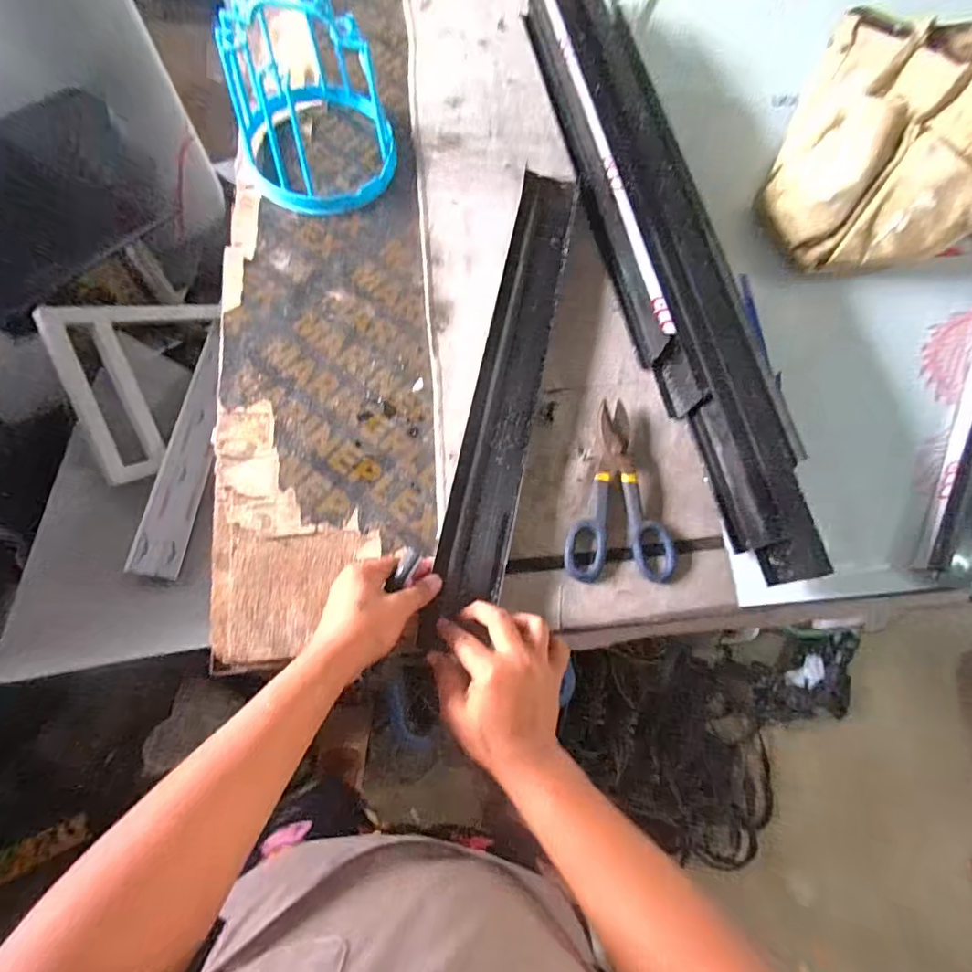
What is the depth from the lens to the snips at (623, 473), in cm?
56.8
